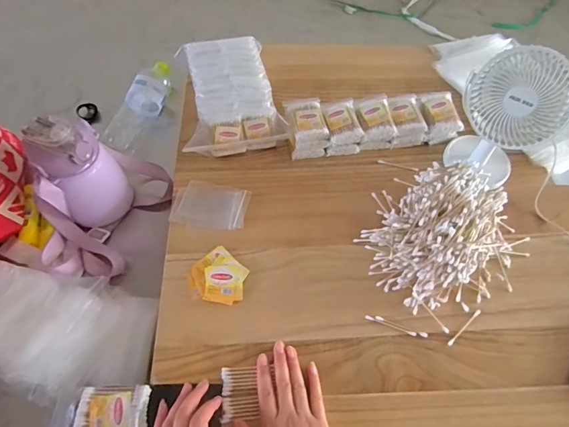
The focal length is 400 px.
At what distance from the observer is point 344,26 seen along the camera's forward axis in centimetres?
176.3

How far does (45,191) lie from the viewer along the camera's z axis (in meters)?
0.570

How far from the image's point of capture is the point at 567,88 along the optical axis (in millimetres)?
513

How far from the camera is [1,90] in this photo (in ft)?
2.640

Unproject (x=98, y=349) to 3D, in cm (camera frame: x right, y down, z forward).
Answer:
(-24.1, 17.8, 54.1)

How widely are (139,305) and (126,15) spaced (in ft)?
5.275

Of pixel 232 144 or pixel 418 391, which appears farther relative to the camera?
pixel 232 144

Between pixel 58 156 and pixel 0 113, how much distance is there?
1.147ft

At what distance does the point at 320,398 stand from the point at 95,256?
0.412 metres

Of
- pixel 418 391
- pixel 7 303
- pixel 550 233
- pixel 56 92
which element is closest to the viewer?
pixel 418 391

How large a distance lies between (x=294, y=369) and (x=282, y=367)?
1.5 centimetres

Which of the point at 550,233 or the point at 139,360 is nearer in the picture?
the point at 139,360

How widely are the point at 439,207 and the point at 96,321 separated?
0.492 metres

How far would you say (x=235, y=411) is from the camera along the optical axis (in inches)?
18.99

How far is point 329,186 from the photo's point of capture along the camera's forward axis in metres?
0.661

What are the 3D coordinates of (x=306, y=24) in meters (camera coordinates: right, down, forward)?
(0.102, -0.835, 1.756)

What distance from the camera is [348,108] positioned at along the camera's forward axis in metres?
0.681

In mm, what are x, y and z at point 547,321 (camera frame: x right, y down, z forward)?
(375, 154, 542)

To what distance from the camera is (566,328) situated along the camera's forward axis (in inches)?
21.11

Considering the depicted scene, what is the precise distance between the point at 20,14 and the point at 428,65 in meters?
1.661

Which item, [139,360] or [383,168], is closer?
[139,360]

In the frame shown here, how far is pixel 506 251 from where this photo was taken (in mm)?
596

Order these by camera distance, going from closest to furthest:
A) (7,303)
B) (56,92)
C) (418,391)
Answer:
1. (418,391)
2. (7,303)
3. (56,92)
